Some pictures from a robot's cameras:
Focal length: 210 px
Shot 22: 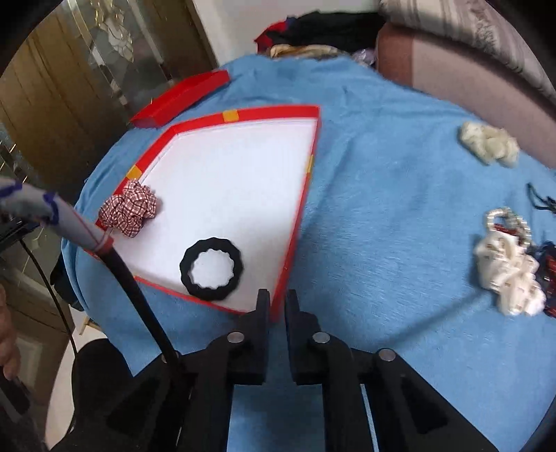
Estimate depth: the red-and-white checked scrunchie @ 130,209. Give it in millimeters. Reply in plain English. 198 millimetres from the camera.
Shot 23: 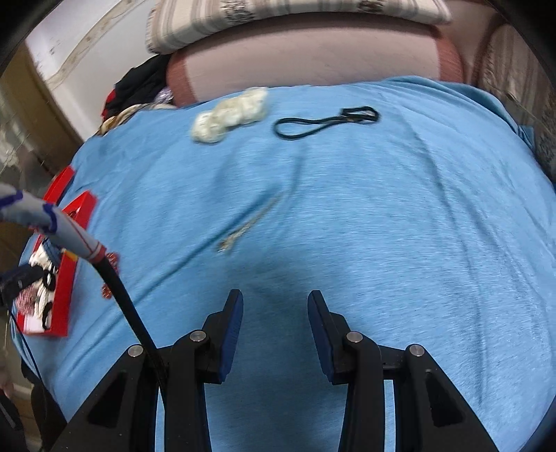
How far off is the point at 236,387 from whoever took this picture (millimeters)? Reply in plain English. It's 116 millimetres away.
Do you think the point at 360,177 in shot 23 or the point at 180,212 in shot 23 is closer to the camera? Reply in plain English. I'd say the point at 360,177 in shot 23.
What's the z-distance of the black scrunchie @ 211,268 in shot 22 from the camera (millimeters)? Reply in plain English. Roughly 174 millimetres from the viewpoint.
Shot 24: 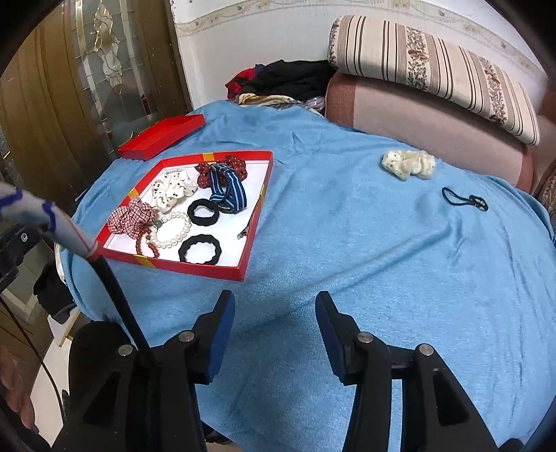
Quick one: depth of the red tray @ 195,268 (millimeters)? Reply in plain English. The depth is 233 millimetres.
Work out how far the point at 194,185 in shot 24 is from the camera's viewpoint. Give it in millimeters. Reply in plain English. About 335 millimetres.
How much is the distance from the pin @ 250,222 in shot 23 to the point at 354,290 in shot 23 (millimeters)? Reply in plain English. That's roughly 102 millimetres.
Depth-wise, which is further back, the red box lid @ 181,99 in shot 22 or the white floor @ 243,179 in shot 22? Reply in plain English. Farther: the red box lid
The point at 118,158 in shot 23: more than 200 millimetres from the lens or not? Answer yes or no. yes
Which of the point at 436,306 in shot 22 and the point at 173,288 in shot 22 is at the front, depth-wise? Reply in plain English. The point at 436,306 in shot 22 is closer to the camera.
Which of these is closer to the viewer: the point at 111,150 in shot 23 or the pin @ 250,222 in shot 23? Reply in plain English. The nearer one is the pin @ 250,222 in shot 23.
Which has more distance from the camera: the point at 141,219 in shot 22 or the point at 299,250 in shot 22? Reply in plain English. Farther: the point at 141,219 in shot 22
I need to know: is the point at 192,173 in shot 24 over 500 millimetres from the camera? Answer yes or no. no
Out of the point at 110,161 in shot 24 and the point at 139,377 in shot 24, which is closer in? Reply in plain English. the point at 139,377 in shot 24
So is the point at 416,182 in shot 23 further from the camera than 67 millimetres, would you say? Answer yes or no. yes
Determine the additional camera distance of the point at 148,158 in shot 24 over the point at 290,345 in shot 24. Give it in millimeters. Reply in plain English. It's 284 millimetres deeper.
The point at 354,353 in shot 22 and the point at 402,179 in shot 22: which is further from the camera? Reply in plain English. I'd go with the point at 402,179 in shot 22.
